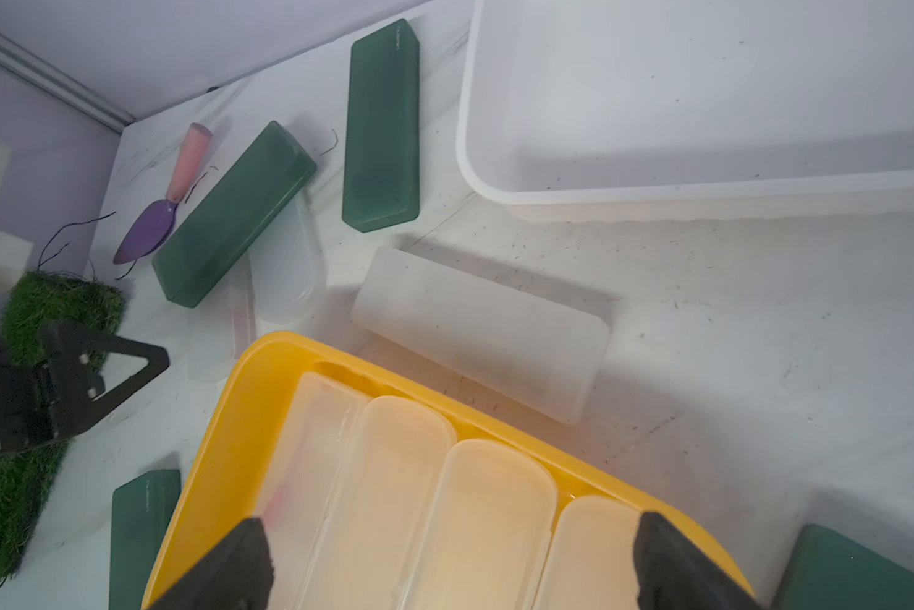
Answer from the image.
How wide does the hand have to open to take the loose frosted case at column 481, row 330 (centimeters)? Tell me briefly.
Answer:
The loose frosted case at column 481, row 330: about 6.5 cm.
Tell me how far into the scene the loose frosted case at column 481, row 330 sits, measured from the camera. (in centimeters) Answer in a sentence.
Answer:
The loose frosted case at column 481, row 330 sits about 29.5 cm away.
which of the purple trowel and the white box does the camera see from farther away
Answer in a sentence.
Answer:
I think the purple trowel.
How far is the outer green case at column 900, row 605 from me, looking through this camera (centimeters)? Tell me briefly.
Answer:
Estimated at 18.1 cm.
